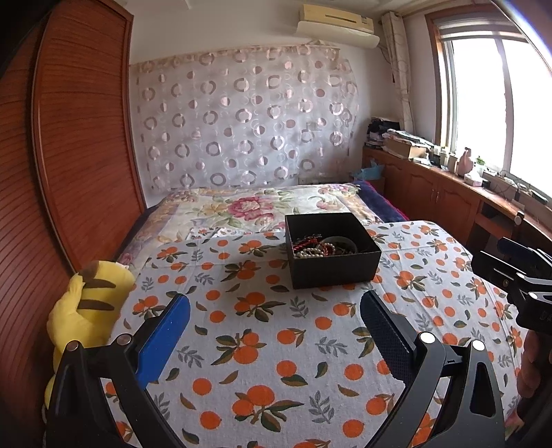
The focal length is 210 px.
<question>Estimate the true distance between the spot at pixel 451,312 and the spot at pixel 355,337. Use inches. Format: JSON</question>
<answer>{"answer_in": 6.6}</answer>
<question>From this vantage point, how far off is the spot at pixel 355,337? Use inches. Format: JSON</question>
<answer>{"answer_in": 8.6}</answer>
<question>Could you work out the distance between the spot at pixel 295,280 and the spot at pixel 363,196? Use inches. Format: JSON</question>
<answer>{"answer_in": 47.7}</answer>
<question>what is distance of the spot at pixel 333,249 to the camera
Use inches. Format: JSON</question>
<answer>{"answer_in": 13.0}</answer>
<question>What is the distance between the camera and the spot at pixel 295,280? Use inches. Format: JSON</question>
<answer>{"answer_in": 11.2}</answer>
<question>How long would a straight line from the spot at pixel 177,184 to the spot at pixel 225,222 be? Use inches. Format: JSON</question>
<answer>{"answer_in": 51.0}</answer>
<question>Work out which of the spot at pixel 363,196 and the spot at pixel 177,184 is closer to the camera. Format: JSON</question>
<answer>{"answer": "spot at pixel 363,196"}</answer>
